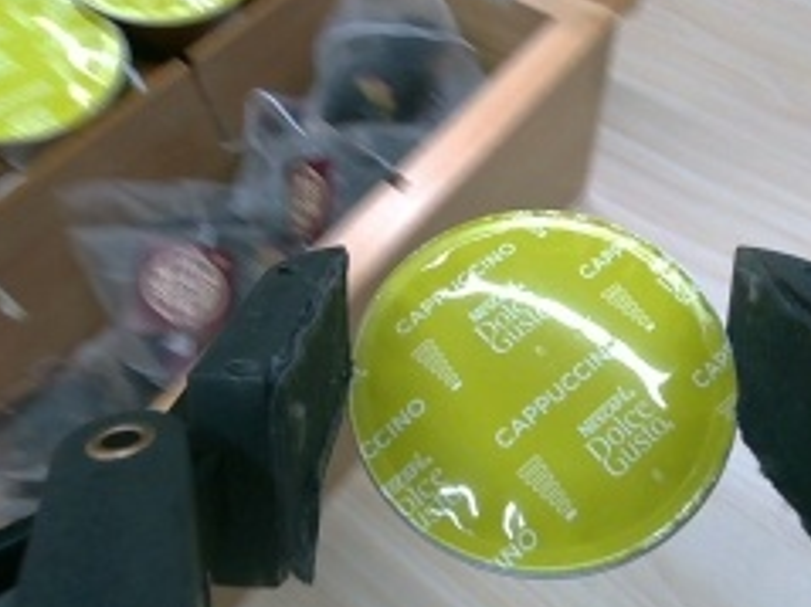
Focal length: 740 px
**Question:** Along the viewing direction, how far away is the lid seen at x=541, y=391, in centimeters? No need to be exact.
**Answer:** About 9 centimeters from the camera.

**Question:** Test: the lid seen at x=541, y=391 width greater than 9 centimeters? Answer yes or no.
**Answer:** No

